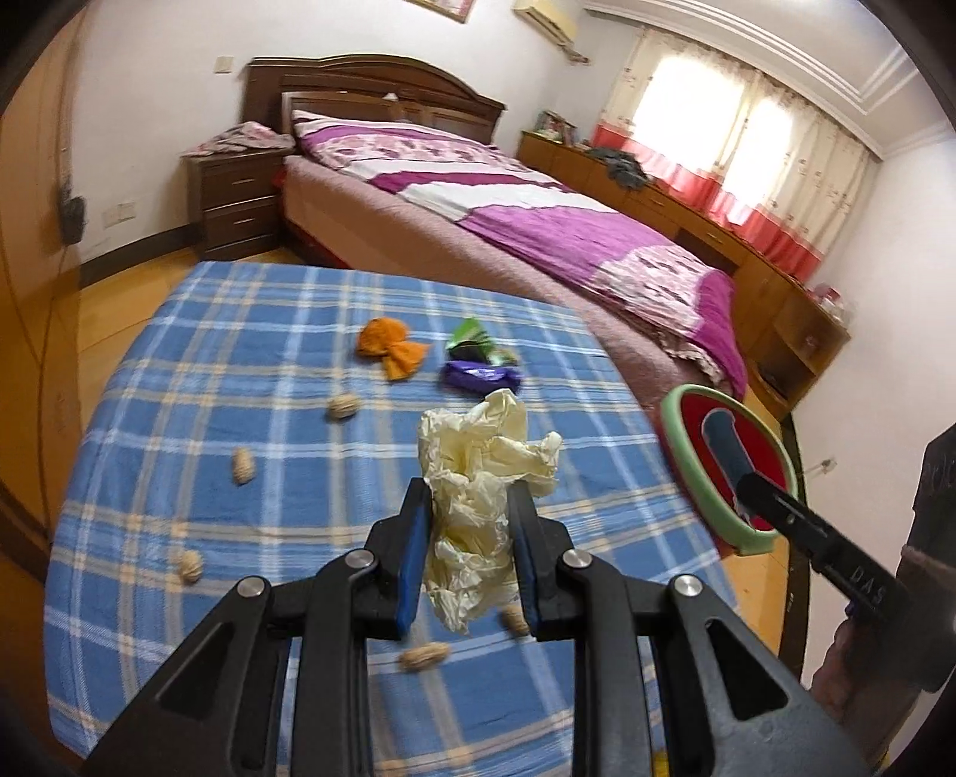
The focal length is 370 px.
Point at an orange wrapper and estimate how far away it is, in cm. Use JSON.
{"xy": [392, 350], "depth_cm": 33.5}
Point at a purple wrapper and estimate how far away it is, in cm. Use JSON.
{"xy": [481, 377], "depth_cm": 33.8}
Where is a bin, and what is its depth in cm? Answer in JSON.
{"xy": [688, 455], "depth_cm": 33.3}
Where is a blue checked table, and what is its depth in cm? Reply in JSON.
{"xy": [239, 419], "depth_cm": 24.4}
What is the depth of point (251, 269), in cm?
38.6
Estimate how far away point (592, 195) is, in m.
2.758
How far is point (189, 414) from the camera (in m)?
0.228
